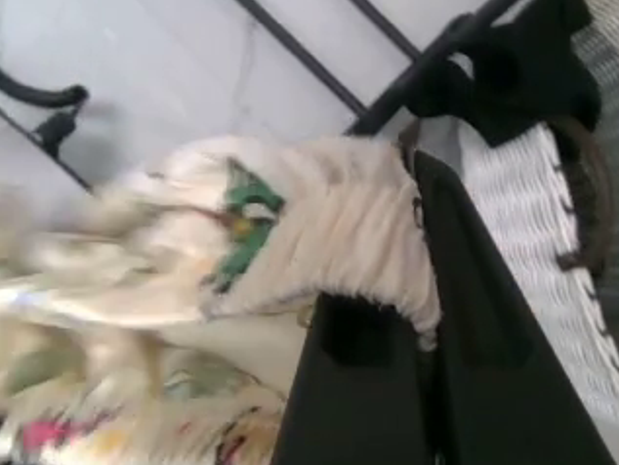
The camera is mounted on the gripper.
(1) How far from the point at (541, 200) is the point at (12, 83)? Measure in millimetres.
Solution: 696 millimetres or so.
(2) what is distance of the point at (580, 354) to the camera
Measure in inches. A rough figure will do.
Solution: I'd say 23 inches.
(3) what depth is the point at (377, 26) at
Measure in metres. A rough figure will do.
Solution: Depth: 1.02 metres.
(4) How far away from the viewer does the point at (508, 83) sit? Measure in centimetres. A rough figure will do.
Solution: 51 centimetres.
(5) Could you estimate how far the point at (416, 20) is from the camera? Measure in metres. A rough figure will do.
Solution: It's 1.04 metres away.
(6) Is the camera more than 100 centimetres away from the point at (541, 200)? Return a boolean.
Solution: false
